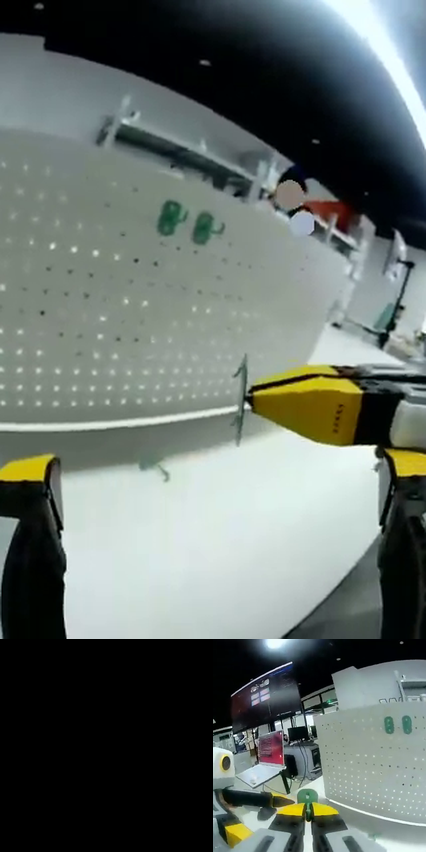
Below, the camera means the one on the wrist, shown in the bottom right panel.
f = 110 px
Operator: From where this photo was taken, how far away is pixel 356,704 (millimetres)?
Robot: about 2574 millimetres
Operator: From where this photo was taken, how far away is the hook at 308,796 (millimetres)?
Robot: about 127 millimetres
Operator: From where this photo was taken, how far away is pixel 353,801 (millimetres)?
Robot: about 368 millimetres
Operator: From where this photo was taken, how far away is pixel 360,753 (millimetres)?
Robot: about 319 millimetres
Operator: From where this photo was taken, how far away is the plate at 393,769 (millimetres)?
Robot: about 253 millimetres
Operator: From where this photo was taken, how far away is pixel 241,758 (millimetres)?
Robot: about 3471 millimetres
